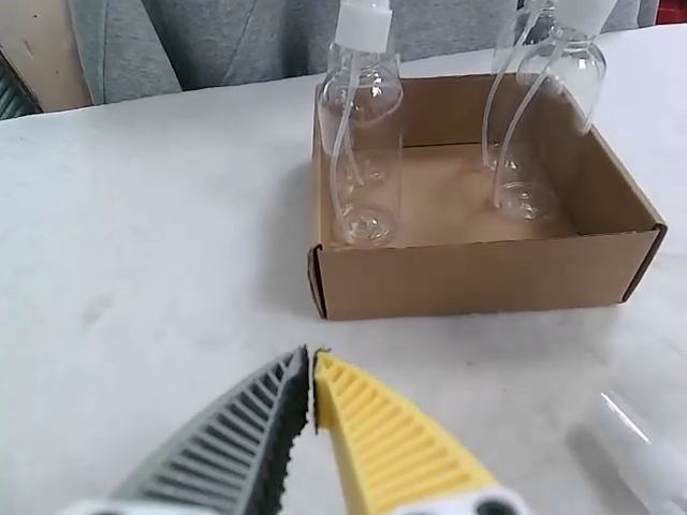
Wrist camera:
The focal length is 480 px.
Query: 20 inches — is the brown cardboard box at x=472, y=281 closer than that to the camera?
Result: Yes.
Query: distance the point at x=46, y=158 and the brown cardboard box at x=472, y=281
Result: 15.6 inches.
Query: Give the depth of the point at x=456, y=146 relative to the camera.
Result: 15.8 inches.
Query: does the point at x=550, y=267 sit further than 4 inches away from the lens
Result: Yes.
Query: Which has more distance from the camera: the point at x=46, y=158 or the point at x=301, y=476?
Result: The point at x=46, y=158.
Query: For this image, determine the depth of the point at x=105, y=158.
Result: 16.9 inches.
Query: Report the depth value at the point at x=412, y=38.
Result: 19.3 inches.
